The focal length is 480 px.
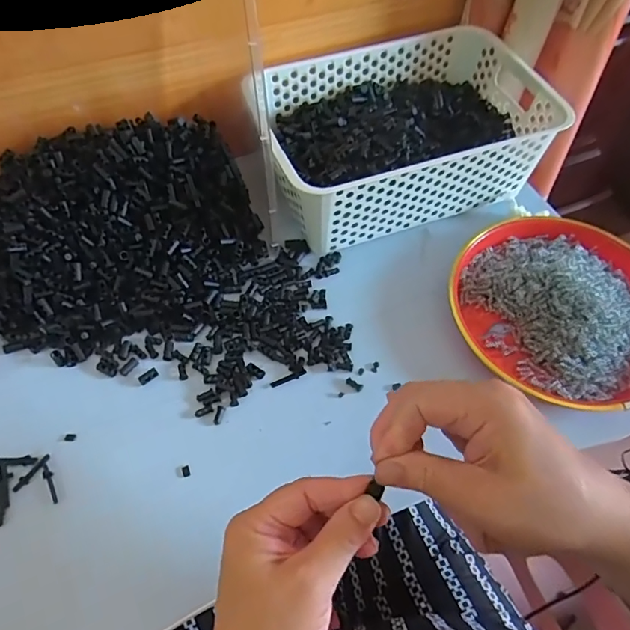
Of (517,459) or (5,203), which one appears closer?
(517,459)

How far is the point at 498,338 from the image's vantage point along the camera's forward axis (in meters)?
0.477

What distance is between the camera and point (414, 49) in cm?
57.9

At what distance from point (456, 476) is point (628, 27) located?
4.393ft

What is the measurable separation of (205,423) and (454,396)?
25.8 centimetres

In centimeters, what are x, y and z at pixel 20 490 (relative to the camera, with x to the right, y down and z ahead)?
(-23.9, 14.3, 38.8)

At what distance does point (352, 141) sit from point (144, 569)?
0.419 metres

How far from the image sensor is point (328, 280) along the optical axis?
517 mm

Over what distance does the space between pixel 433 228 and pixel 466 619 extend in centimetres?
39.8

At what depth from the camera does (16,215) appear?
0.463 meters

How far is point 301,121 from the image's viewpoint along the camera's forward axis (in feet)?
1.853

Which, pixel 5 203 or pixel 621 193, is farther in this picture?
pixel 621 193

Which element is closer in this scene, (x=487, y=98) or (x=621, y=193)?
(x=487, y=98)

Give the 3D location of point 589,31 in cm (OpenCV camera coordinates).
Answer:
(30.6, -31.6, 53.3)

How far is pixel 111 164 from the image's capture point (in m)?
0.468

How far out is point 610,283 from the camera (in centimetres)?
48.6

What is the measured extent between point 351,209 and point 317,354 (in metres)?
0.148

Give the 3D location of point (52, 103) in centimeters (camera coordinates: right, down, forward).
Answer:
(-26.7, -21.5, 48.5)

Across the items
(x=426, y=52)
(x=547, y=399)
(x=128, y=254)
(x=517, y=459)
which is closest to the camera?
(x=517, y=459)

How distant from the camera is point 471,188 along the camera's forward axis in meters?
0.523

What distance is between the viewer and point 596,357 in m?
0.450

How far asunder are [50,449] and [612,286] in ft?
1.806

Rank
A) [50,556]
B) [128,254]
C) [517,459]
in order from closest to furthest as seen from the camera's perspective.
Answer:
[517,459] → [50,556] → [128,254]
